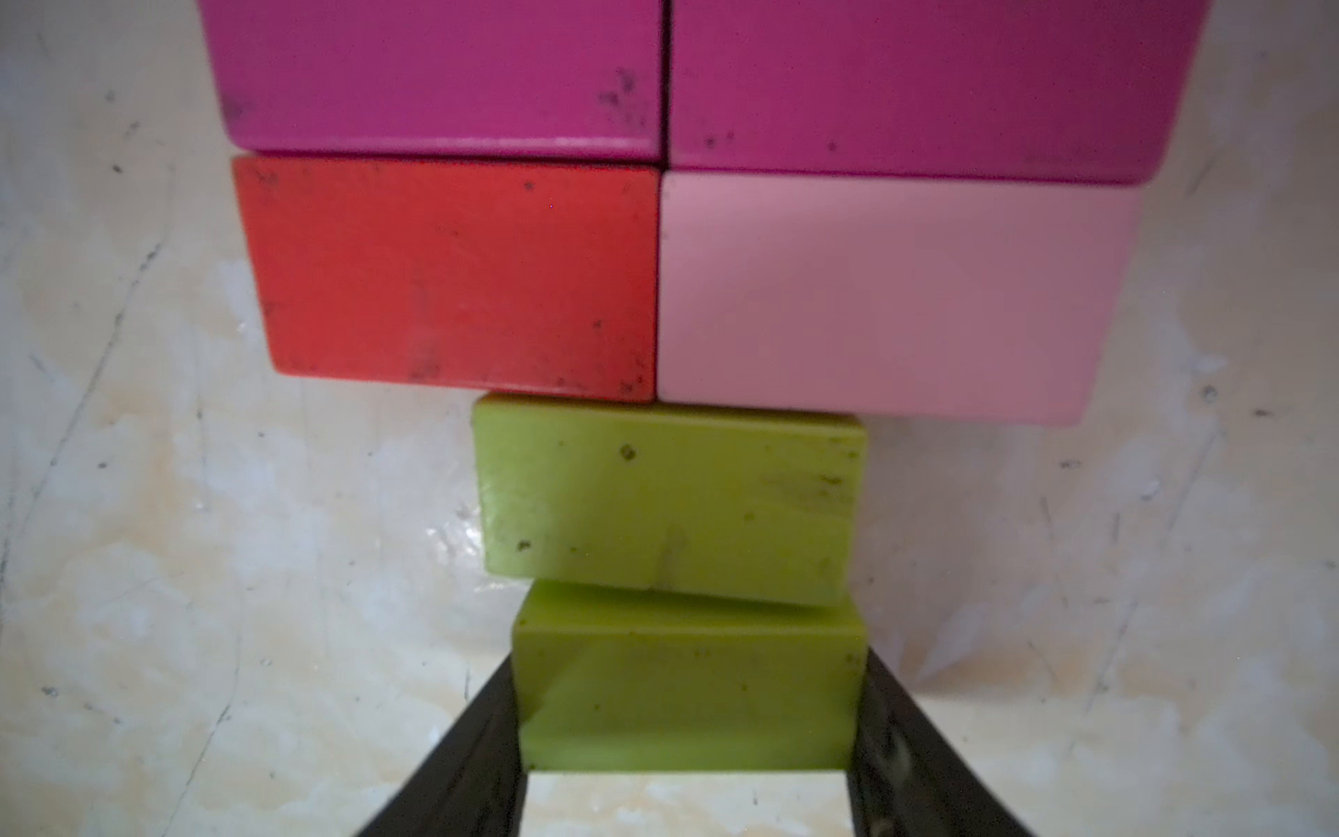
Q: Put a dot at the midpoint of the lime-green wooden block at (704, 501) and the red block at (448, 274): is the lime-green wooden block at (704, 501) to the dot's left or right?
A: right
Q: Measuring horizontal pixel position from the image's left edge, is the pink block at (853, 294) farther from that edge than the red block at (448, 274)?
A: yes
